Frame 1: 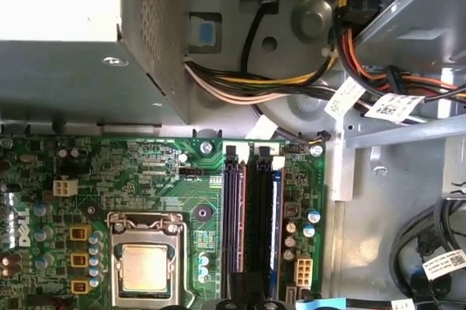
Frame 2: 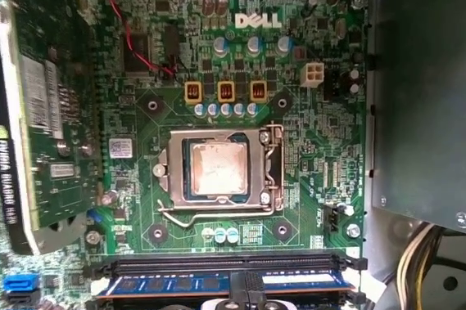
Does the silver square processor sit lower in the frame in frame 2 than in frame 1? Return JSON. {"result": "no"}
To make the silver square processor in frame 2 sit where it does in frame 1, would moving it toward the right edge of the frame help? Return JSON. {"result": "no"}
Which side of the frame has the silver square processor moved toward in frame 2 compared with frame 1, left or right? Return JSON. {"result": "right"}
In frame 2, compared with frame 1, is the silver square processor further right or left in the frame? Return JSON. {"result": "right"}
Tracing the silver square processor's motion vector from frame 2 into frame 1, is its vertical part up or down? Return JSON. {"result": "down"}
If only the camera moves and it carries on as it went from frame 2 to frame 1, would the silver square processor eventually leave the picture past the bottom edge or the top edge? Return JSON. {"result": "the bottom edge"}
